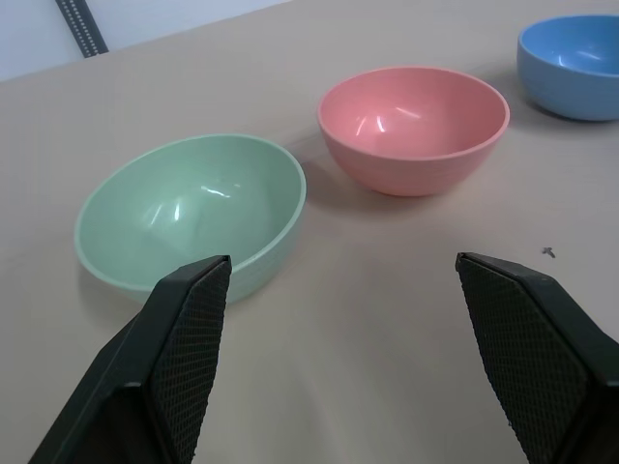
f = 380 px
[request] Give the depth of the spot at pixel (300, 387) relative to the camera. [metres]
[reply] approx. 0.199m
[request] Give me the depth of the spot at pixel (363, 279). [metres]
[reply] approx. 0.241m
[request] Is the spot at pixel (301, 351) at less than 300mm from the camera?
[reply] yep
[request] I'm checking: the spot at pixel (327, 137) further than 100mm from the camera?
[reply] yep
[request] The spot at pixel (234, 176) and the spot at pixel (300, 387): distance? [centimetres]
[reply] approx. 16.6cm
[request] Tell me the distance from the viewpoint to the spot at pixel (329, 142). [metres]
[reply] approx. 0.270m
